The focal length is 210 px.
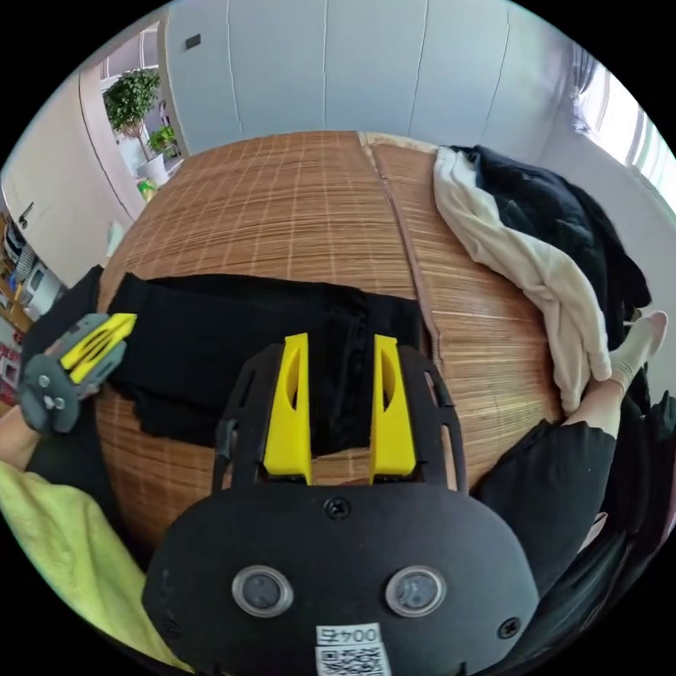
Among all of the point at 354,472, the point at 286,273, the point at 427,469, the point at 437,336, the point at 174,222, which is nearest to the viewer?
the point at 427,469

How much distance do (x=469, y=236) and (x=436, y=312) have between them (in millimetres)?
198

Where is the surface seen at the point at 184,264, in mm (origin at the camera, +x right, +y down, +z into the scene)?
(-302, -147, 342)

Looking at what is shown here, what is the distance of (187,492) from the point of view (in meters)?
0.190

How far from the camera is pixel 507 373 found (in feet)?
0.828

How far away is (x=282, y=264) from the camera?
33.2cm

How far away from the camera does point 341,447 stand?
216mm

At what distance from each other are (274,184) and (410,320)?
49.9 cm

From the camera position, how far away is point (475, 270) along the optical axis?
0.336 metres

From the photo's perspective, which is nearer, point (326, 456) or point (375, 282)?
point (326, 456)

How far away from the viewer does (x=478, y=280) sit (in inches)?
12.84

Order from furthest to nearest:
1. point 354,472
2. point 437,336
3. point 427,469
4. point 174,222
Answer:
point 174,222, point 437,336, point 354,472, point 427,469

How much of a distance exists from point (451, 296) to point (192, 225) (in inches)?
22.36

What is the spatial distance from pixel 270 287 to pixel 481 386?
32.3 centimetres

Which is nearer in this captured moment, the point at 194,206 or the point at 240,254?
the point at 240,254

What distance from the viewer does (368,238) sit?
14.15 inches

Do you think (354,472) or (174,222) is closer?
(354,472)

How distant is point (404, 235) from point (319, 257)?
0.165m

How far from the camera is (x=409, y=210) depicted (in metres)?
0.404

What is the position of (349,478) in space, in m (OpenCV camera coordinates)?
(0.012, 0.157, 0.206)

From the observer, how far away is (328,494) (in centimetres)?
4.6

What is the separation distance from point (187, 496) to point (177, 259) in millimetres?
419

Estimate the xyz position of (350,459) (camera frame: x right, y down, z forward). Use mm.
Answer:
(14, 135, 215)
